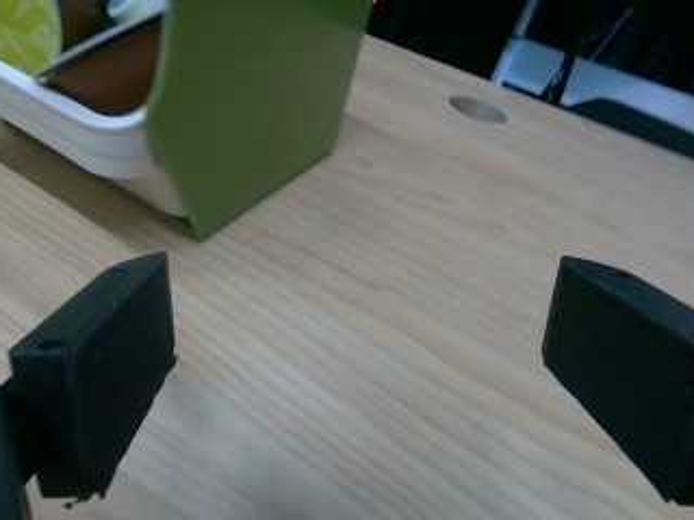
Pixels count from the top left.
The camera sees the white box at (70,124) at a depth of 0.137 meters.
From the viewpoint of this photo, the surface at (575,126) is 0.431 meters away.
The camera depth at the green lid at (254,98) is 0.181 meters.
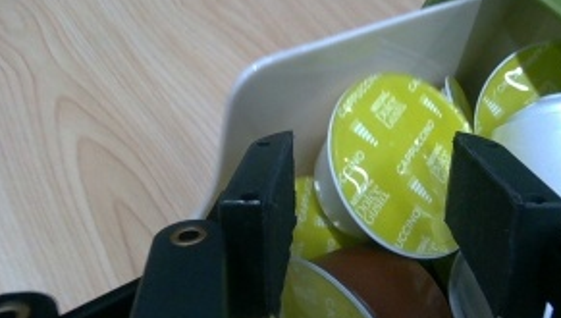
The camera sees the yellow-lidded capsule at (386,164) at a depth of 0.110 meters.
From the viewpoint of this photo, the surface at (471,315) is 0.090 meters away.
The camera depth at the surface at (205,124) is 0.227 meters.
